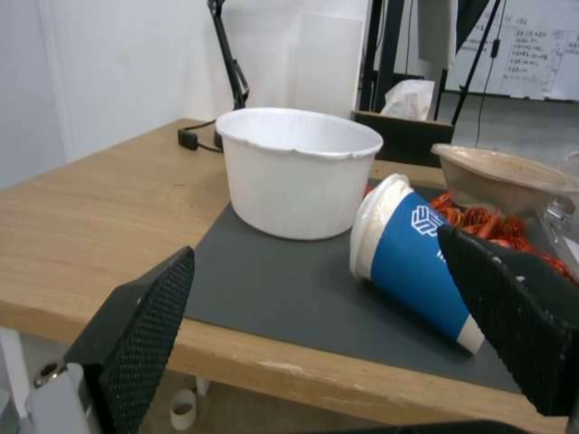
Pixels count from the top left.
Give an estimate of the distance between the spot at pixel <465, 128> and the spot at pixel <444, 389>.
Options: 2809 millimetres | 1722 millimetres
2809 millimetres

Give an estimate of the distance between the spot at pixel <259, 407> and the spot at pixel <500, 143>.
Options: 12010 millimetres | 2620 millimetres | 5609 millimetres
2620 millimetres

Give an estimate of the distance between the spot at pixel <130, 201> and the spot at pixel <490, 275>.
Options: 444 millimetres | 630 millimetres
444 millimetres

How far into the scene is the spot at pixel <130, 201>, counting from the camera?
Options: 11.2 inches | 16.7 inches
16.7 inches

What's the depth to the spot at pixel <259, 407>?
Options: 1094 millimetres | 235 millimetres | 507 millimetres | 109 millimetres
1094 millimetres

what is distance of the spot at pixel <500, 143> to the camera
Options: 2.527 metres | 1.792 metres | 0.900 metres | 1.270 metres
2.527 metres

